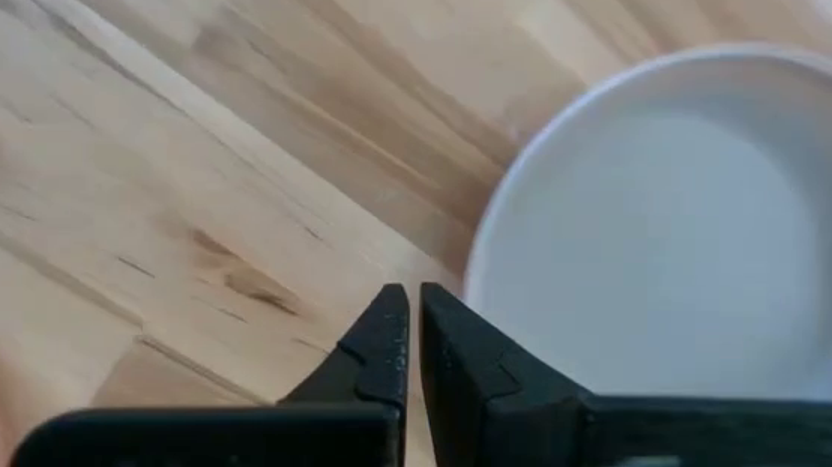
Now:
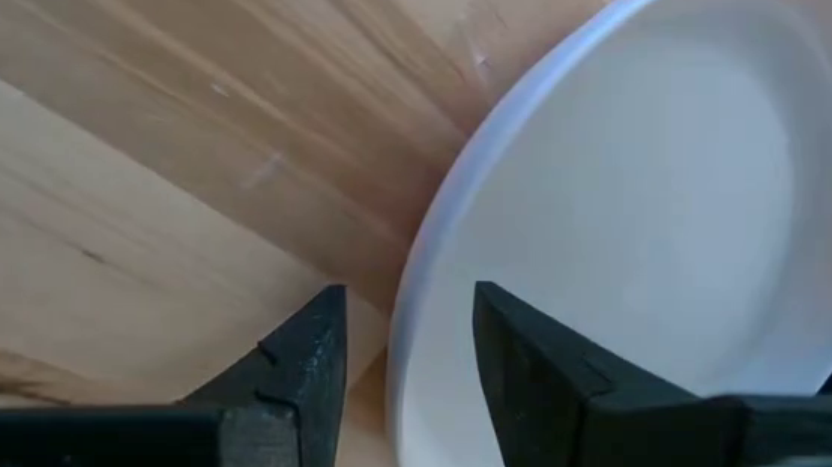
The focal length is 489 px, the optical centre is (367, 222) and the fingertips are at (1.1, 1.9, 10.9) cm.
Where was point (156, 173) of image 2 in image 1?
[341, 191]
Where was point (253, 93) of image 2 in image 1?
[387, 153]
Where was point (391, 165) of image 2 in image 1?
[464, 192]
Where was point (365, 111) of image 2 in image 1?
[447, 162]
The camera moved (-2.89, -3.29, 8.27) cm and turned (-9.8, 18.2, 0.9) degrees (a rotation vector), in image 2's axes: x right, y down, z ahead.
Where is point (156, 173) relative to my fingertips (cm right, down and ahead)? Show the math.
Same point in image 1: (341, 191)
Lens distortion: small
Corrected for the turn = (341, 191) rotated by (9.8, -18.2, -0.9) degrees = (172, 101)
Disparity in y = 101 - 173 = -72 px
Pixels from centre = 101 - 222 = -121 px
Depth = (focal length × move down - pixels from centre × move ahead) / disparity = (489 × (-3.29) - (-121) × 8.27) / (-72) = (-1608.81 - (-1000.67)) / (-72) = -608.14 / (-72) = 8.4 cm
Right of the camera = (x - centre x) × depth / focal length = (156 - 367) × 8.4 / 489 = -3.6 cm
Down from the camera = (y - centre y) × depth / focal length = (173 - 222) × 8.4 / 489 = -0.8 cm
From the fingertips = (right, down, depth) - fingertips = (-3.6, -0.8, 8.4) - (1.1, 1.9, 10.9) = (-4.7, -2.7, -2.5) cm
Between the fingers? no
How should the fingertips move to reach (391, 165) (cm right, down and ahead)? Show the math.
Same point in image 1: (464, 192)
Lens distortion: small
Corrected for the turn = (464, 192) rotated by (9.8, -18.2, -0.9) degrees = (306, 106)
Disparity in x = 306 - 391 = -85 px
Pixels from centre = 306 - 367 = -61 px
Depth = (focal length × move right - pixels from centre × move ahead) / disparity = (489 × (-2.89) - (-61) × 8.27) / (-85) = (-1413.21 - (-504.47)) / (-85) = -908.74 / (-85) = 10.7 cm
Right of the camera = (x - centre x) × depth / focal length = (391 - 367) × 10.7 / 489 = 0.5 cm
Down from the camera = (y - centre y) × depth / focal length = (165 - 222) × 10.7 / 489 = -1.2 cm
From the fingertips = (right, down, depth) - fingertips = (0.5, -1.2, 10.7) - (1.1, 1.9, 10.9) = (-0.6, -3.1, -0.2) cm
Between the fingers? no
